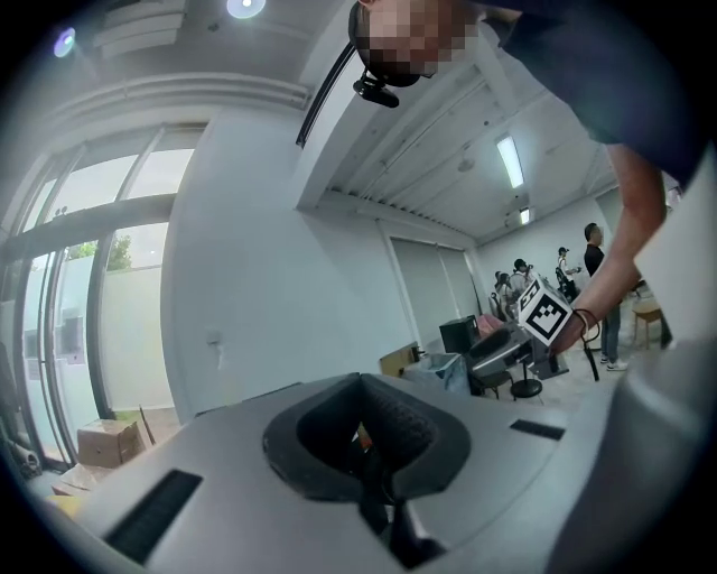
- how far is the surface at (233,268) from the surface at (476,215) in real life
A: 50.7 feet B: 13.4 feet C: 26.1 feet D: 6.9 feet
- B
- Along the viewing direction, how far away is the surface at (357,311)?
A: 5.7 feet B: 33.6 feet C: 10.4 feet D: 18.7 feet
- A
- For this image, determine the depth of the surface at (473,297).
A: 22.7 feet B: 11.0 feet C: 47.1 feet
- B
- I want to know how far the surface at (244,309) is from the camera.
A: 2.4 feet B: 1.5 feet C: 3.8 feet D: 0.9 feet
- C
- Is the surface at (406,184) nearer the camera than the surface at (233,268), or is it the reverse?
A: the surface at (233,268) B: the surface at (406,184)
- A
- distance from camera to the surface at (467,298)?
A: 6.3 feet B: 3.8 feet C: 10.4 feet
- C
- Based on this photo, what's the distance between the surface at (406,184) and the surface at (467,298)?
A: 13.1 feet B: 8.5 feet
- B
